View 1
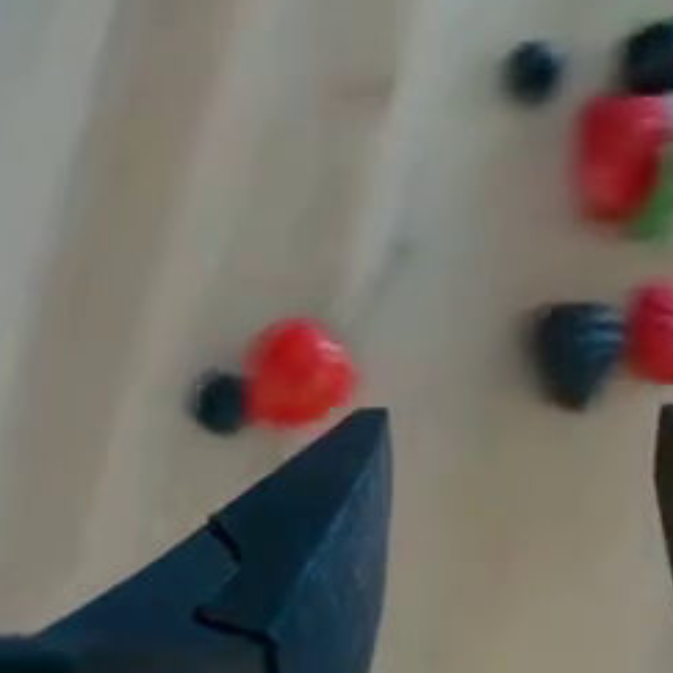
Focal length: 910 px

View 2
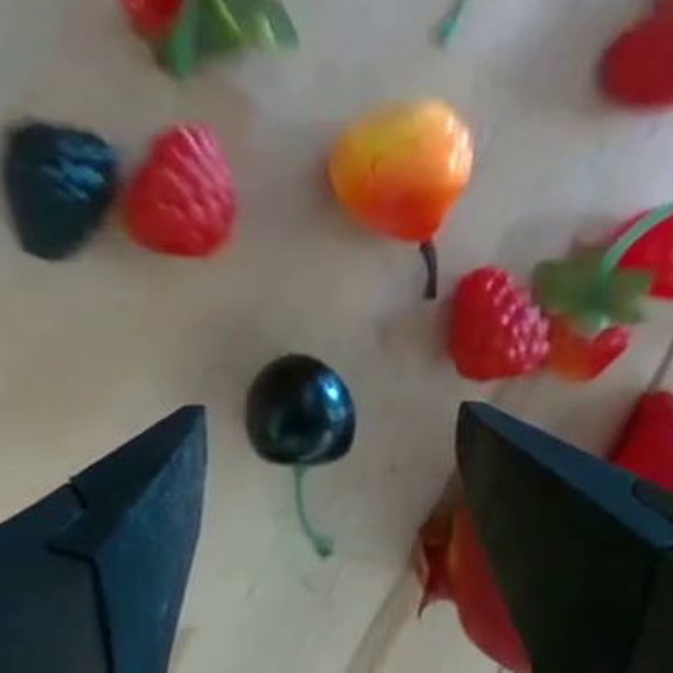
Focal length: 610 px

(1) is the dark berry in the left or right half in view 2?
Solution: Left.
